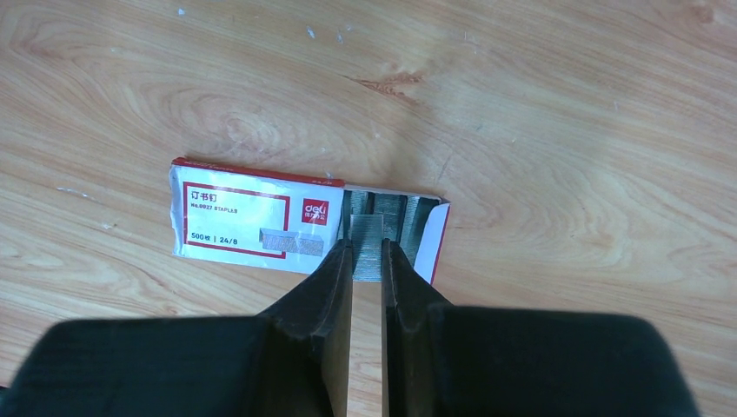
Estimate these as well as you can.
In the real scene, the spot at pixel (405, 242) and the spot at pixel (17, 54) are separated by 0.17 m, point to point.
Of the spot at pixel (650, 235) and the spot at pixel (126, 362), the one farther from the camera is the spot at pixel (650, 235).
The vector from the spot at pixel (126, 362) to the spot at pixel (222, 245) has a length of 0.13 m.
